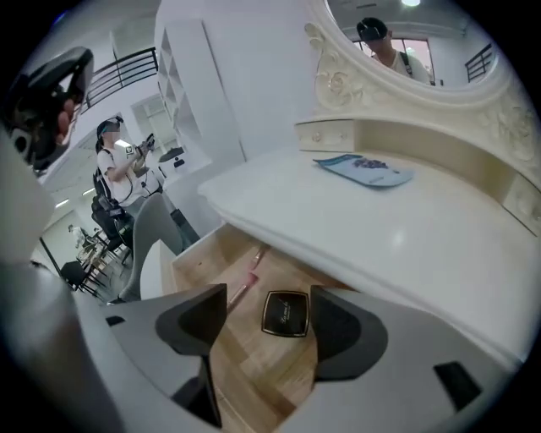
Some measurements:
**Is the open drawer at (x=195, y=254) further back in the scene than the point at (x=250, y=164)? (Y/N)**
N

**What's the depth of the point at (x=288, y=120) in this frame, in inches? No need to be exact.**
I'd estimate 19 inches.

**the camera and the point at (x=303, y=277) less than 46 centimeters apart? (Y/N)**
Y

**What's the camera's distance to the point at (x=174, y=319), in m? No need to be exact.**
About 0.04 meters.

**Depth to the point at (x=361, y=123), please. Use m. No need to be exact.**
0.20 meters.

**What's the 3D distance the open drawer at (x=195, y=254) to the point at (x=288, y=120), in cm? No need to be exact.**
About 61 centimeters, straight-line.

